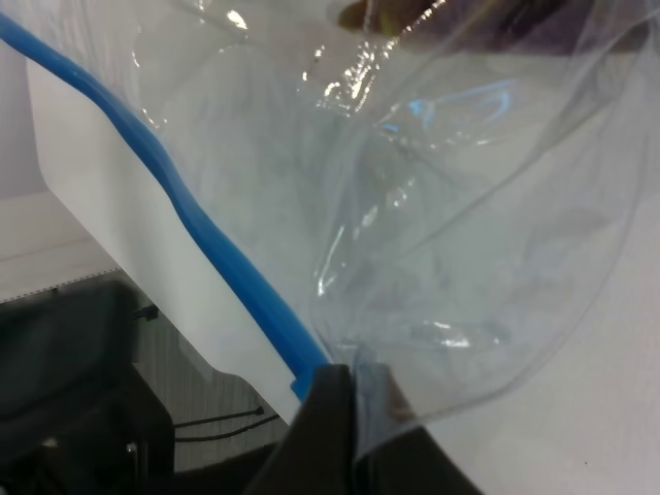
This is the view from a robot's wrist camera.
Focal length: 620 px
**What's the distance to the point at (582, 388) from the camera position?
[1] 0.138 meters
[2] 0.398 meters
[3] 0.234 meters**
[3] 0.234 meters

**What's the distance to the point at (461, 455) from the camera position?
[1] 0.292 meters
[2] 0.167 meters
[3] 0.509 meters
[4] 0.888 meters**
[1] 0.292 meters

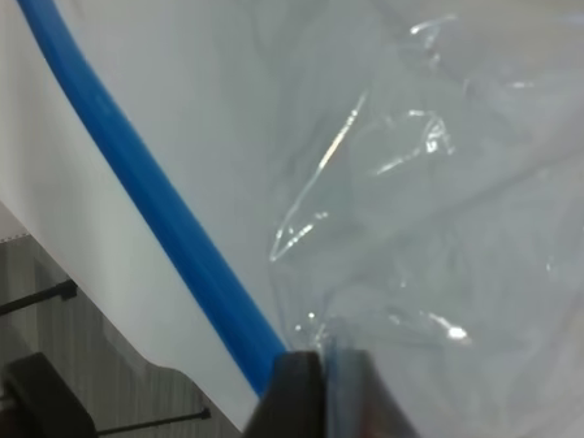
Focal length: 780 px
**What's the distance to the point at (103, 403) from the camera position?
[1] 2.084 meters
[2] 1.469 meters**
[1] 2.084 meters

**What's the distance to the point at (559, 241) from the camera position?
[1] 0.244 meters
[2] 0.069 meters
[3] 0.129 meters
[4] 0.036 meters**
[1] 0.244 meters

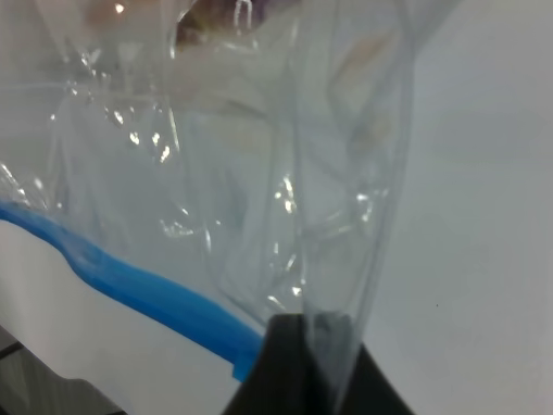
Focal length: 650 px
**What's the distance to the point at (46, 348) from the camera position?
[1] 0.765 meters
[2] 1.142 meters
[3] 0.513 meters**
[3] 0.513 meters

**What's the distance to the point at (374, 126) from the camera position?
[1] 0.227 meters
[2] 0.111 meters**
[1] 0.227 meters

